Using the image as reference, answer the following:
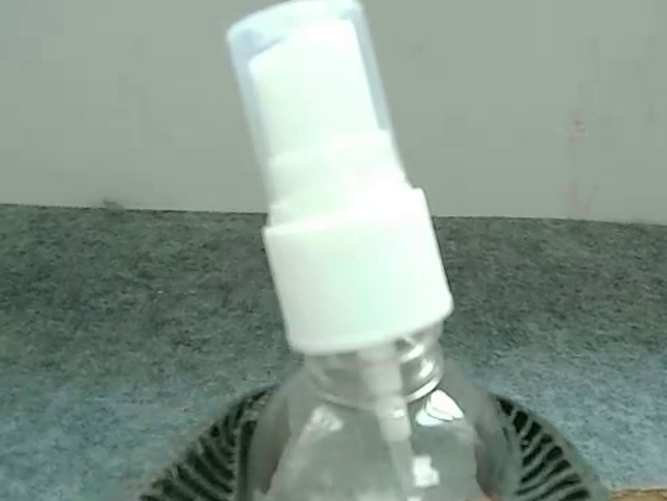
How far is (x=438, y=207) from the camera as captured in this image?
0.328 meters

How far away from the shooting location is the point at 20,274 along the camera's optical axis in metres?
0.267

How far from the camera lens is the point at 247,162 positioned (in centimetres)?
30.7

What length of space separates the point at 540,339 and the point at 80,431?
17.5 cm

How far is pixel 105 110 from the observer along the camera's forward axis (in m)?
0.288

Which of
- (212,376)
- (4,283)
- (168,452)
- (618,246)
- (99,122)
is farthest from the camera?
(618,246)

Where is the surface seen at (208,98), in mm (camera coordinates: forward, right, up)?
(288, -55, 67)

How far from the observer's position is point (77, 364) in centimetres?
22.8

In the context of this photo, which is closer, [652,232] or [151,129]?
[151,129]

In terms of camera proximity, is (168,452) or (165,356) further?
(165,356)

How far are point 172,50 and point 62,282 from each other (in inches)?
4.20

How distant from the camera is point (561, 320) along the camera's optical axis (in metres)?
0.266

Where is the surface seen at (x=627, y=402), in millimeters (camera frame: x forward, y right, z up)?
(229, 110, -57)

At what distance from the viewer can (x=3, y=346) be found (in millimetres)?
233

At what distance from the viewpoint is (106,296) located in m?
0.259

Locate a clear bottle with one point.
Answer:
(369, 491)

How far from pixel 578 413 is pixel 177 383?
0.473ft

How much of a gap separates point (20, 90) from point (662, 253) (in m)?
0.312
